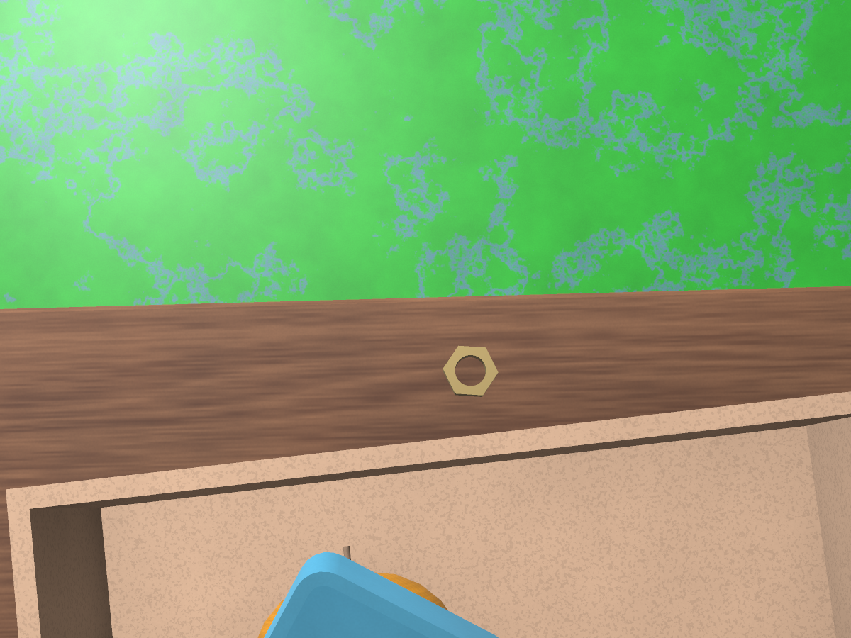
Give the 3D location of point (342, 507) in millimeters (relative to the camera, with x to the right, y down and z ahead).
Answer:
(-33, 76, 662)

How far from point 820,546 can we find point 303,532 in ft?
0.677

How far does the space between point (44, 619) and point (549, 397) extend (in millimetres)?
225

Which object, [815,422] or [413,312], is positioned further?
[413,312]

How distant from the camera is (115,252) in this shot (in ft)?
4.537

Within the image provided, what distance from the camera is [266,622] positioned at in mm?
609

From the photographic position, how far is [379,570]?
659 mm

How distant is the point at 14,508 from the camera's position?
0.546m

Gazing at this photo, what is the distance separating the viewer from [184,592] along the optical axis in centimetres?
65.9

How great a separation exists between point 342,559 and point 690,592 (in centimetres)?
16.6

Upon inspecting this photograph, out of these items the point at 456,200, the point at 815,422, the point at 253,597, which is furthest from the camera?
the point at 456,200

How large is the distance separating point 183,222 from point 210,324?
0.726m

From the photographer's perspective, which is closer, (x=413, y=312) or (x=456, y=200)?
(x=413, y=312)

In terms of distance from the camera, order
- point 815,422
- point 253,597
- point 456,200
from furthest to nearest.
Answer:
1. point 456,200
2. point 253,597
3. point 815,422

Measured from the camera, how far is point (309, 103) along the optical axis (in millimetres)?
1396

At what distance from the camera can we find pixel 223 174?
4.559 feet

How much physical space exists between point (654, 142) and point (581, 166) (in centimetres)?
6.5

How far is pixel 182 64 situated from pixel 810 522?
875 mm

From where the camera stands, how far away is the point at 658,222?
1383 mm

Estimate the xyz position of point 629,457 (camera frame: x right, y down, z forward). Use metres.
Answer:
(0.082, 0.056, 0.664)

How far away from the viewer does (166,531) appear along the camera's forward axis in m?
0.661

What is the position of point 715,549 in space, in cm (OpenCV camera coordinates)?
(11.6, 9.2, 65.9)

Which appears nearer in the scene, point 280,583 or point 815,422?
point 815,422
